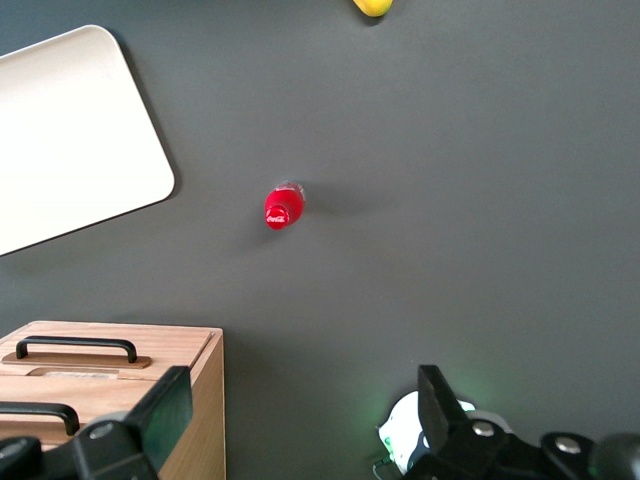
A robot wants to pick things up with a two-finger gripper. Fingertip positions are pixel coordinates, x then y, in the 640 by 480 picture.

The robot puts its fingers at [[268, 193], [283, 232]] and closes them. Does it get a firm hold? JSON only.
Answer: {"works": true}

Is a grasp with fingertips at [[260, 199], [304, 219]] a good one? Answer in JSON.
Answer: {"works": true}

